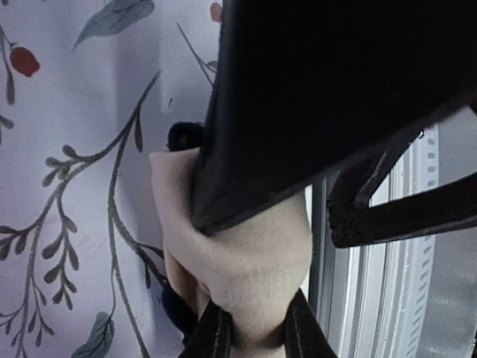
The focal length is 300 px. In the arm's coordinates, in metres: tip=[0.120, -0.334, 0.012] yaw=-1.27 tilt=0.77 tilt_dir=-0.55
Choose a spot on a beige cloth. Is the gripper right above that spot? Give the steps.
Beige cloth: at (250, 268)
Spot straight below the gripper: (234, 284)
Gap right in the image ~ -0.016 m (as if seen from straight overhead; perspective puts the point's pixel right of the landing spot)
Gap up in the image ~ 0.022 m
Image right, in the arm's axes = (cos(yaw), sin(yaw)) = (cos(-1.27), sin(-1.27)) = (0.296, -0.955)
Image up, in the arm's axes = (-sin(yaw), cos(yaw)) = (0.955, 0.296)
Move = gap right * image right + gap up * image up = -0.016 * (0.296, -0.955) + 0.022 * (0.955, 0.296) = (0.016, 0.022) m
New position = tip + move = (0.120, -0.334) + (0.016, 0.022) = (0.136, -0.312) m
Distance to move = sqrt(0.016**2 + 0.022**2) = 0.027 m
Lined up (within 0.02 m)? 0.027 >= 0.02, so no
